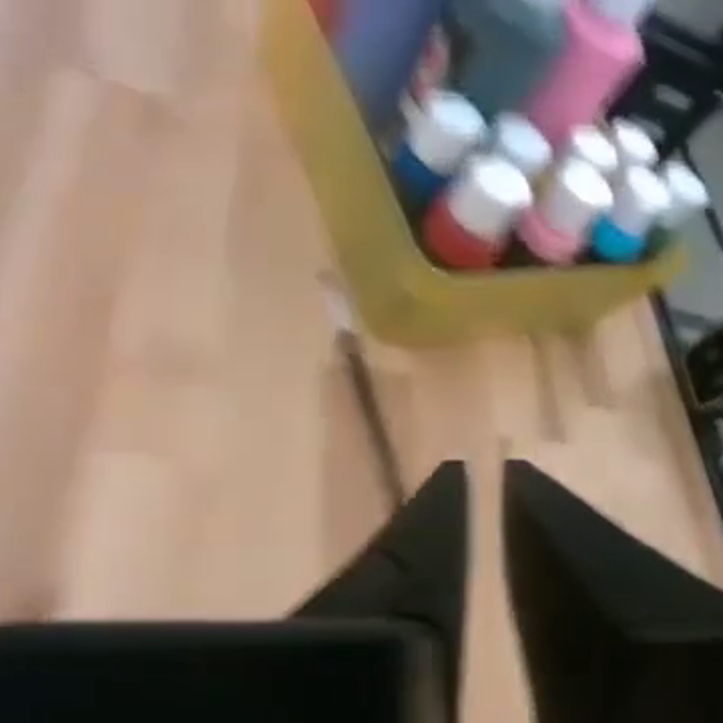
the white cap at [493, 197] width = 3 centimeters.
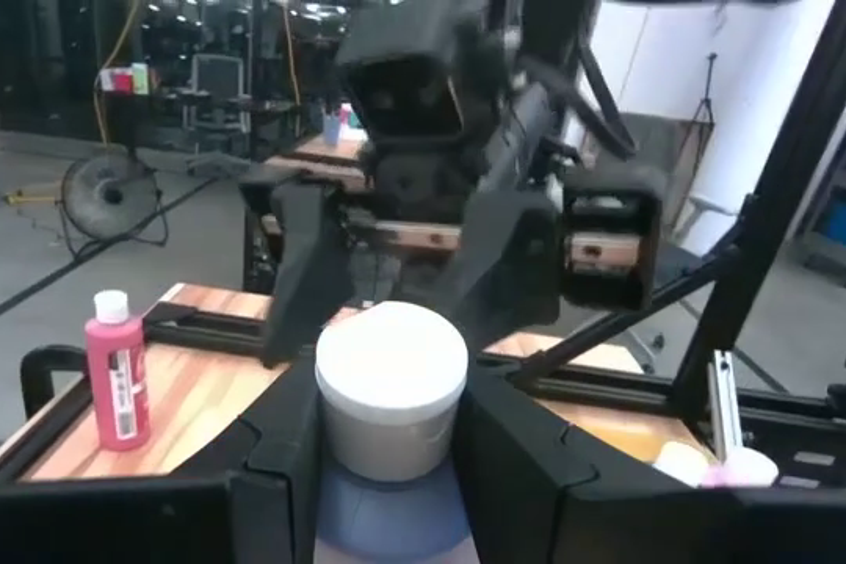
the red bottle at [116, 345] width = 5 centimeters.
